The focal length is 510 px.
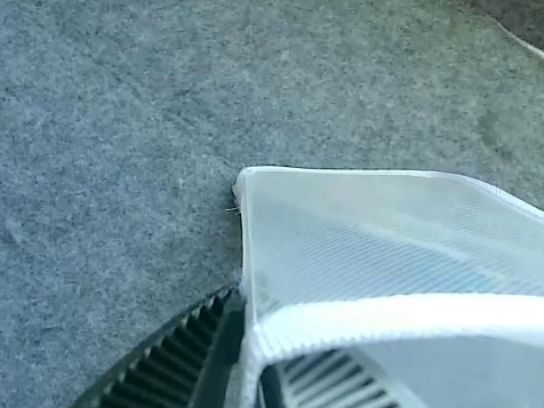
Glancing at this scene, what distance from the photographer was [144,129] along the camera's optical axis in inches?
12.17

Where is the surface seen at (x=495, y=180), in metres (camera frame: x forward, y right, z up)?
(0.321, 0.137, 0.015)

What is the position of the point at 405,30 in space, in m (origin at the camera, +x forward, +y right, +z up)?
(0.359, 0.091, 0.118)

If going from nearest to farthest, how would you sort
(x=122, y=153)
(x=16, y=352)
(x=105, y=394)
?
1. (x=105, y=394)
2. (x=16, y=352)
3. (x=122, y=153)

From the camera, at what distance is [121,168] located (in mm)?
297

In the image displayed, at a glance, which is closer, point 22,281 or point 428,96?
point 22,281

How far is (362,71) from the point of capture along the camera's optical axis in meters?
0.342

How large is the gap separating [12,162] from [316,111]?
0.592 ft

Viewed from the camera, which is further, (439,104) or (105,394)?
(439,104)

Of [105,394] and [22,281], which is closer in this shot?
[105,394]

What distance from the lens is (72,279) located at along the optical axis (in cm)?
27.0

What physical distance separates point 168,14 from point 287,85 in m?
0.092

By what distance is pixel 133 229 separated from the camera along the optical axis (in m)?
0.284

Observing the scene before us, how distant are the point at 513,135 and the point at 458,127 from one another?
36 millimetres

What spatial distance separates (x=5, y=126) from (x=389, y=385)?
28.2 centimetres

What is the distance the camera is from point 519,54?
362mm

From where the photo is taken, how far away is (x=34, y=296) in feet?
0.867

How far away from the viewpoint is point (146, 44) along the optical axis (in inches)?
13.06

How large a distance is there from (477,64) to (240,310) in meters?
0.296

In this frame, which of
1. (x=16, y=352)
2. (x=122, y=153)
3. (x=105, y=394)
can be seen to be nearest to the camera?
(x=105, y=394)

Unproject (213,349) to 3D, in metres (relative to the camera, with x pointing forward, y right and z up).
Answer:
(0.110, -0.013, -0.031)

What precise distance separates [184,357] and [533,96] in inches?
12.84

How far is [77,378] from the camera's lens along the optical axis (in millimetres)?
251
